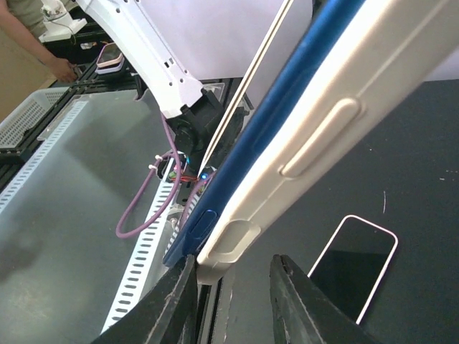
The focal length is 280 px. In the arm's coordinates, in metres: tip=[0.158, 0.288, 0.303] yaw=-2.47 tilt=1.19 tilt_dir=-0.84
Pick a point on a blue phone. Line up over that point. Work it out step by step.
Blue phone: pixel (198, 233)
Where the gripper would land: (234, 270)
Offset right in the image: about -0.010 m
Offset up in the image: about 0.007 m
Image right, in the arm's axes = (cos(yaw), sin(yaw)) = (cos(-2.47), sin(-2.47)) = (-0.783, -0.622)
Image up, in the arm's axes = (-sin(yaw), cos(yaw)) = (0.622, -0.783)
Move = offset right * image right + offset up * image up = -0.010 * (-0.783, -0.622) + 0.007 * (0.622, -0.783) = (0.012, 0.001) m
Target = tip + move = (0.158, 0.288) + (0.012, 0.001) = (0.170, 0.289) m
Distance to move = sqrt(0.012^2 + 0.001^2) = 0.012 m
Lined up before moving (within 0.02 m)? 0.012 < 0.02, so yes
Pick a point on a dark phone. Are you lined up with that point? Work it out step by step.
Dark phone: pixel (348, 271)
Where the gripper would land: (234, 270)
Offset right in the image: about 0.109 m
Offset up in the image: about 0.108 m
Image right, in the arm's axes = (cos(yaw), sin(yaw)) = (cos(-2.47), sin(-2.47)) = (-0.783, -0.622)
Image up, in the arm's axes = (-sin(yaw), cos(yaw)) = (0.622, -0.783)
Move = offset right * image right + offset up * image up = 0.109 * (-0.783, -0.622) + 0.108 * (0.622, -0.783) = (-0.018, -0.152) m
Target = tip + move = (0.158, 0.288) + (-0.018, -0.152) = (0.140, 0.136) m
Distance to move = sqrt((-0.018)^2 + (-0.152)^2) = 0.153 m
Lined up (within 0.02 m)? 0.153 >= 0.02, so no
